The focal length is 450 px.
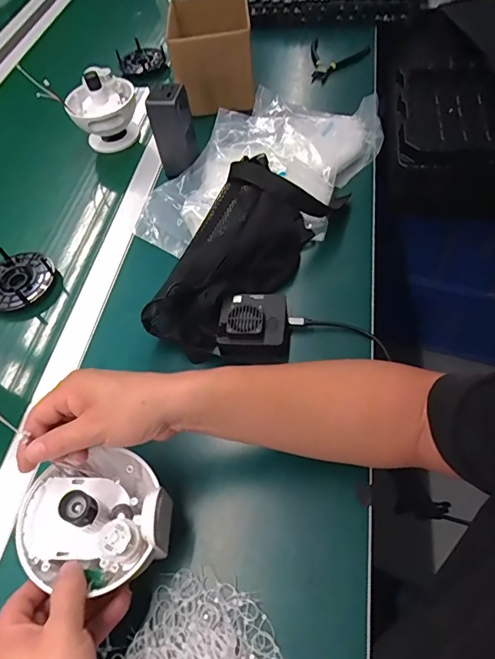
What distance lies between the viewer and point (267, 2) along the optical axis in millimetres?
851

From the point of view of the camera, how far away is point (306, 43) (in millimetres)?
839

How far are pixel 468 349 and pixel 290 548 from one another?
1016 millimetres

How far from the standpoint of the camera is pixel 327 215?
60.1 centimetres

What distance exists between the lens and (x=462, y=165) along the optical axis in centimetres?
70.6

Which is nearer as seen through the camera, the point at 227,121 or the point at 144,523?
the point at 144,523

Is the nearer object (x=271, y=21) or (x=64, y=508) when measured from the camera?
(x=64, y=508)

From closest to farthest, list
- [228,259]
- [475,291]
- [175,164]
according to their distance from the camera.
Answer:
[228,259]
[175,164]
[475,291]

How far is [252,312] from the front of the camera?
51.0cm

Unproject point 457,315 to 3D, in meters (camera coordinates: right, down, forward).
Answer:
(0.532, -0.036, 1.140)

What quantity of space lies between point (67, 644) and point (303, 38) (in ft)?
3.145

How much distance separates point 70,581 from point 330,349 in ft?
1.138

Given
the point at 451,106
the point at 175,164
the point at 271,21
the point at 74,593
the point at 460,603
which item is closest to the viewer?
the point at 460,603

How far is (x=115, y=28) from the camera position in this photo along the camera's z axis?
1107mm

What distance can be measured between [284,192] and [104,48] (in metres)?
0.852

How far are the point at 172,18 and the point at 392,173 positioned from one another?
0.439 metres

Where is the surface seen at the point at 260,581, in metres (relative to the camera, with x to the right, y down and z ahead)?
(0.011, 0.224, 0.399)

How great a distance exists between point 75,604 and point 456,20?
964 millimetres

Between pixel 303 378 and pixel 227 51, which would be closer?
pixel 303 378

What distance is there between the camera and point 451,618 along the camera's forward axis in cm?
27.9

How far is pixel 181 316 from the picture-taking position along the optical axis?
1.689 feet

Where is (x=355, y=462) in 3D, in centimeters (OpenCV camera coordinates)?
(9.7, 11.9, 40.4)

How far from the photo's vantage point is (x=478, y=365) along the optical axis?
1.279 meters
